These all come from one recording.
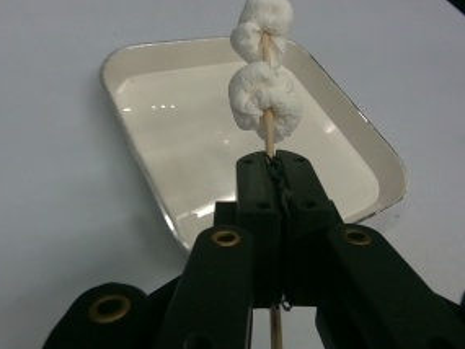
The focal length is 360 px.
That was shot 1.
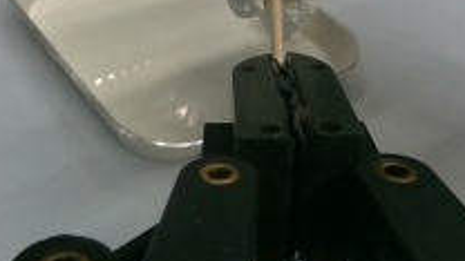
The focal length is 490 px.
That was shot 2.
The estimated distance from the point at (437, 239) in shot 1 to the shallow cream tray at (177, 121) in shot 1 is seventeen centimetres.
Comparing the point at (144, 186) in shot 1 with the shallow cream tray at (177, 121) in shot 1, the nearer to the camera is the point at (144, 186) in shot 1.
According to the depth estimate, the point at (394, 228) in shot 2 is six centimetres from the camera.
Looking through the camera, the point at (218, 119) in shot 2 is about twenty-three centimetres away.
